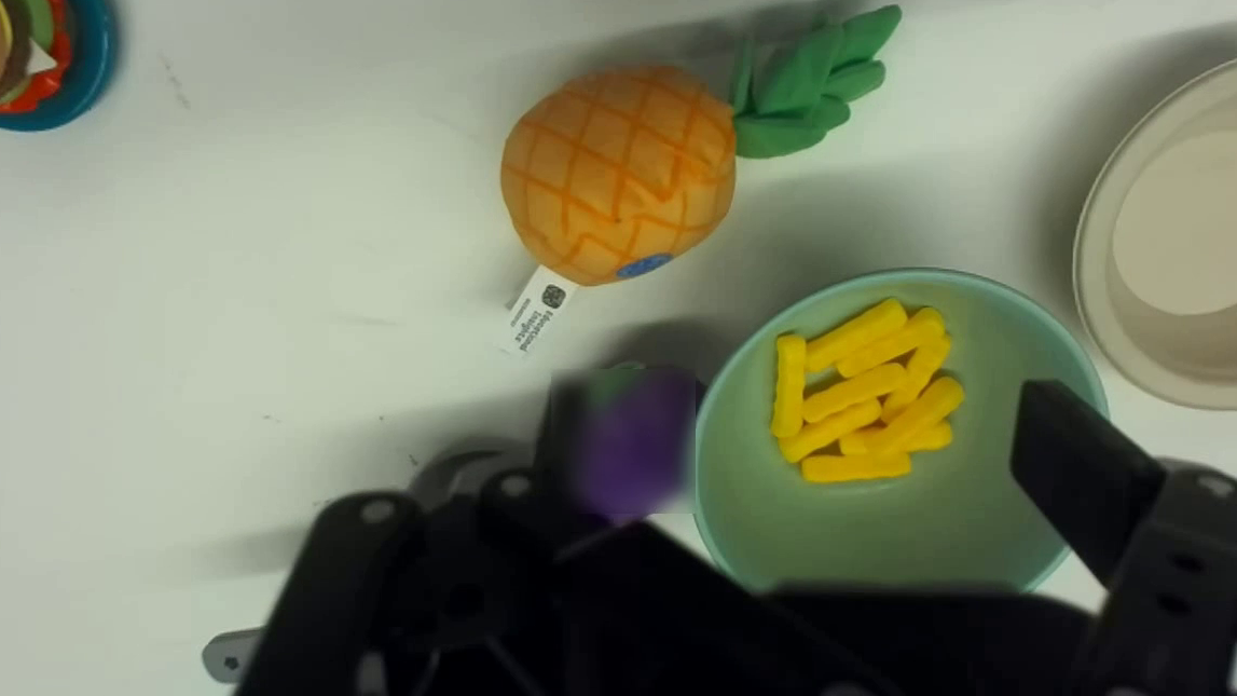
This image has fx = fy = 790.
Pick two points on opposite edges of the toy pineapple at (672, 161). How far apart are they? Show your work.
Actual size ≈ 14.6 cm
Edge pixels: (505, 199), (843, 123)
Size in the image = √((843 - 505)² + (199 - 123)²) = 346 px
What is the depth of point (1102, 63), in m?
0.354
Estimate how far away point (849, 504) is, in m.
0.402
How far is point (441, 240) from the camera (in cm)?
38.1
